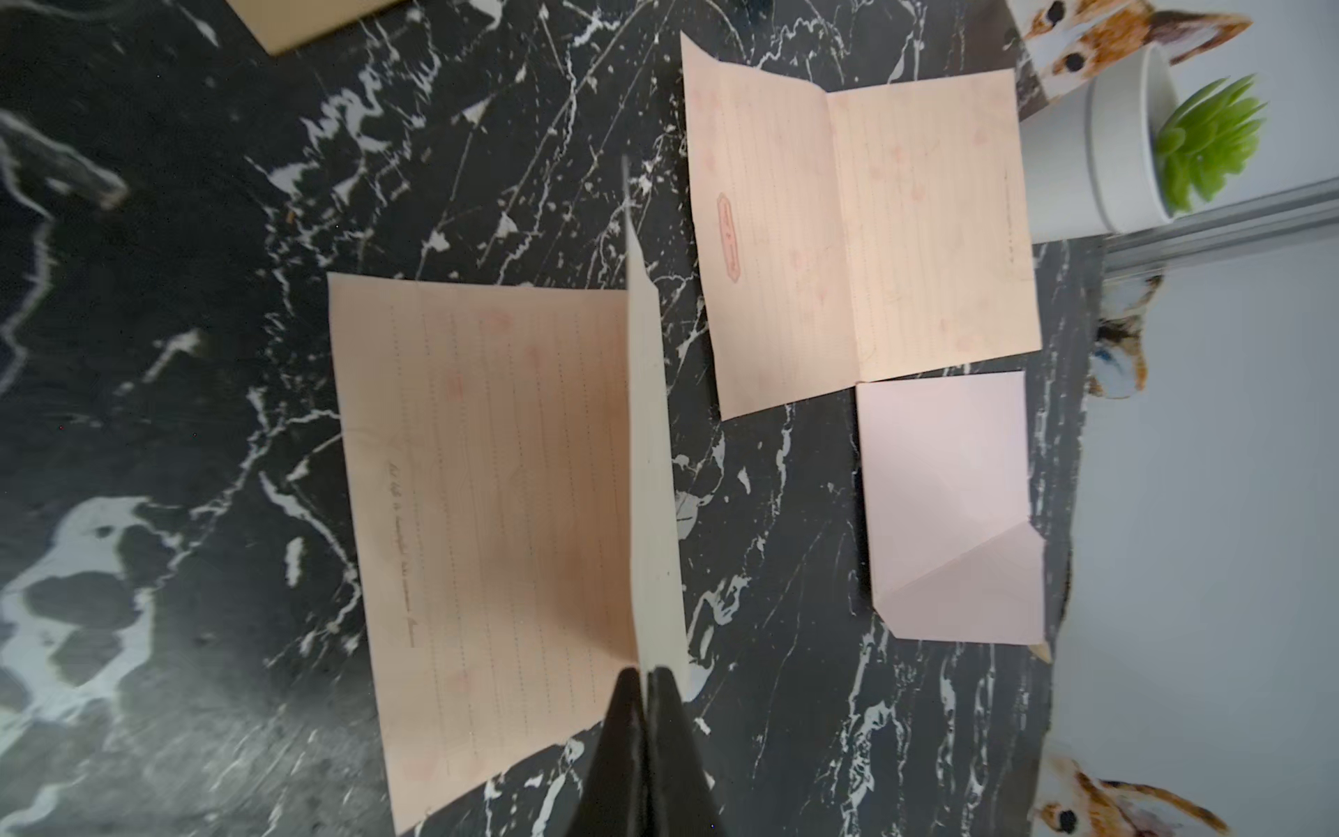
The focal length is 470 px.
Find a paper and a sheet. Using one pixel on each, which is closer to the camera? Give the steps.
Paper: at (955, 542), depth ≈ 30.6 cm
Sheet: at (490, 402), depth ≈ 14.6 cm
Depths: 14.6 < 30.6
Closer: sheet
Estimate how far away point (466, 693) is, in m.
0.14
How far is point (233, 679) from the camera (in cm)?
11.2
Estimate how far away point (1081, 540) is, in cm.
46.0
